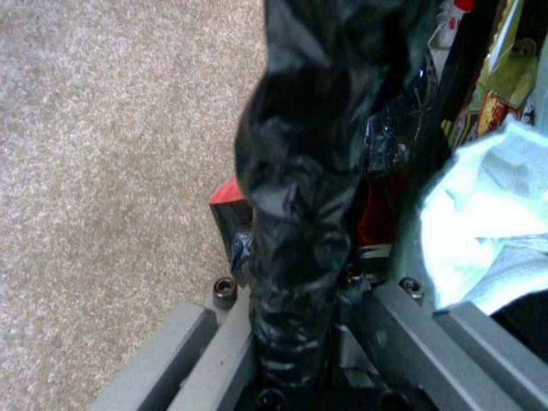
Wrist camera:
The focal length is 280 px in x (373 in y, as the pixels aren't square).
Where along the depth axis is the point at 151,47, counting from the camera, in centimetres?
31.6 centimetres
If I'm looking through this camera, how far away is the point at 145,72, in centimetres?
30.6 centimetres
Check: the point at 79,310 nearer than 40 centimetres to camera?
yes
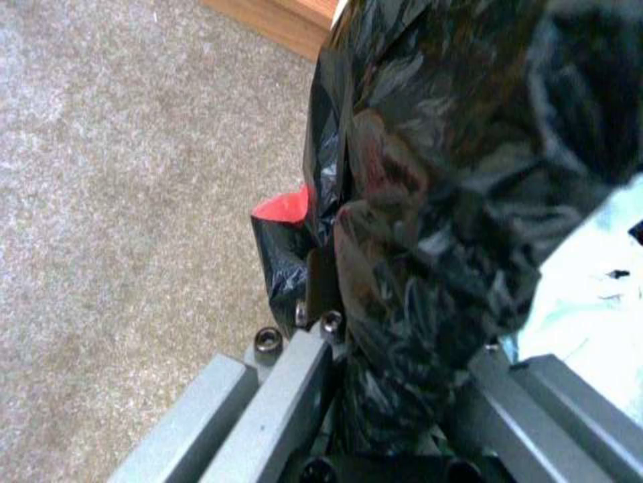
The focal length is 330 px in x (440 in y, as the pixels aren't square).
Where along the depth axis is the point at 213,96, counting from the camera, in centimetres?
39.1 centimetres
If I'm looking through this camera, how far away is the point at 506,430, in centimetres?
7.0 centimetres
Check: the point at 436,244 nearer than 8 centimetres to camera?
yes
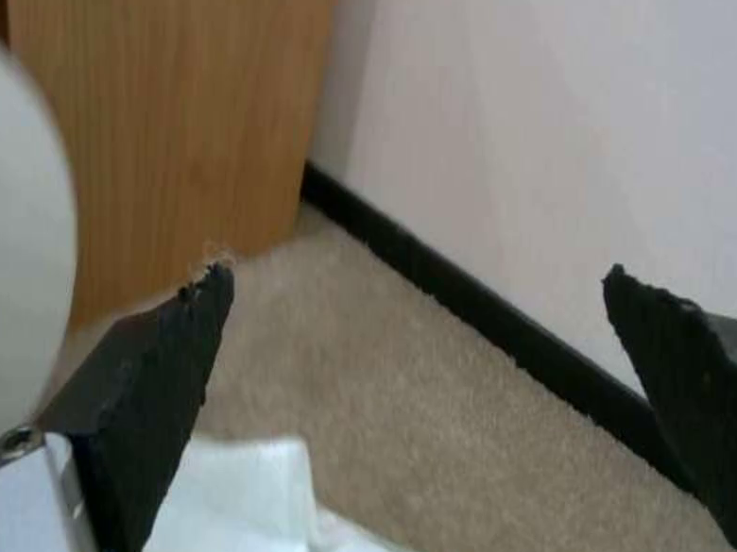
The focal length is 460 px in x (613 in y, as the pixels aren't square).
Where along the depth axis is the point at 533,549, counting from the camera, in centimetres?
38.7 centimetres
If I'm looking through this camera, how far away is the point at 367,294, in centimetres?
59.8 centimetres
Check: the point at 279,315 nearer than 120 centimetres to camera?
yes
